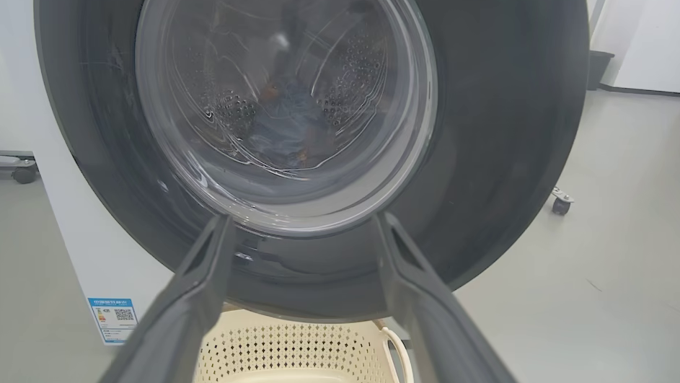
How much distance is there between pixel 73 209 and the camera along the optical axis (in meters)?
0.390

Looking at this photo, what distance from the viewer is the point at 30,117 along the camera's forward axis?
32.9 cm

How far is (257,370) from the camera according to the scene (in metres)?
0.492

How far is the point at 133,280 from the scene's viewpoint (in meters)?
0.453

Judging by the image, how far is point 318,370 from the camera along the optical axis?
496 millimetres

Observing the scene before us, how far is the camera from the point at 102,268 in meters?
0.439

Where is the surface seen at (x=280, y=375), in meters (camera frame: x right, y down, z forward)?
(-0.085, 0.263, 0.497)

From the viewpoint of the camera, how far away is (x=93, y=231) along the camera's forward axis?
409mm

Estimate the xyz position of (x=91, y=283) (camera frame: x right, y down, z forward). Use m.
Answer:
(-0.343, 0.129, 0.449)

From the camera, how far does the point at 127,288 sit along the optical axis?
45.9 centimetres

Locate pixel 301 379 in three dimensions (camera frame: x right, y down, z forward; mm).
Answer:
(-54, 266, 498)

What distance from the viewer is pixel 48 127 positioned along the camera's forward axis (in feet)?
1.111
